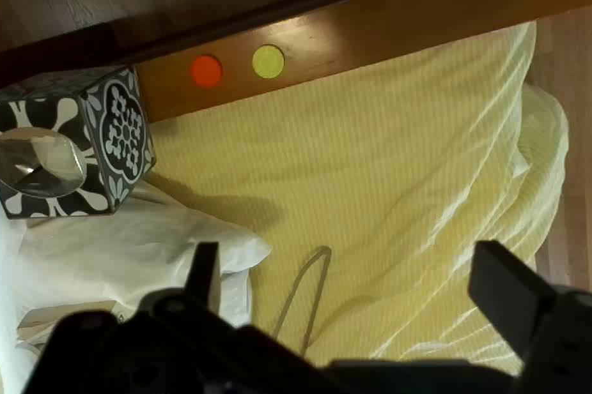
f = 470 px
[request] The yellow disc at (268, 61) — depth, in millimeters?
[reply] 506
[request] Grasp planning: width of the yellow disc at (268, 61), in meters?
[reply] 0.036
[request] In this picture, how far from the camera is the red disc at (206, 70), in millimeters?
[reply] 520
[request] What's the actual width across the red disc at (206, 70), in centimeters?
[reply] 3.7
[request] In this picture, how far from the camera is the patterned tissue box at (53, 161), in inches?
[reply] 18.4
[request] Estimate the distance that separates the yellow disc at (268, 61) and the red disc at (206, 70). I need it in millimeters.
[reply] 70
